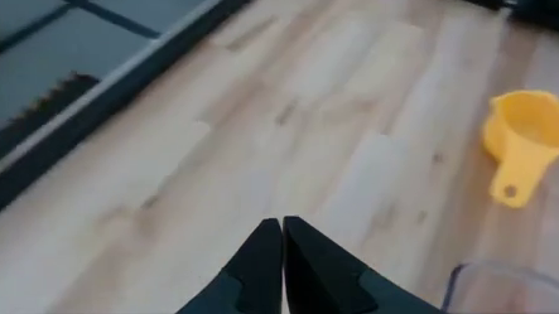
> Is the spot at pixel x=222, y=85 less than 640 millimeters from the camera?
yes
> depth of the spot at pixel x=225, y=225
348 millimeters.
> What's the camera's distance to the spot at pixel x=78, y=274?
The camera is 303 millimeters from the spot at pixel x=78, y=274.
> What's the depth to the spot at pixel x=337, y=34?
The depth is 545 millimeters.
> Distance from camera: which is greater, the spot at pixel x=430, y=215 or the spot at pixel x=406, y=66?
That would be the spot at pixel x=406, y=66.
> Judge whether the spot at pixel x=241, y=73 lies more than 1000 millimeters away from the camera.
no
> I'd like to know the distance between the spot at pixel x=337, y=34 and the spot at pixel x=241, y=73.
Around 152 millimeters, point to point.
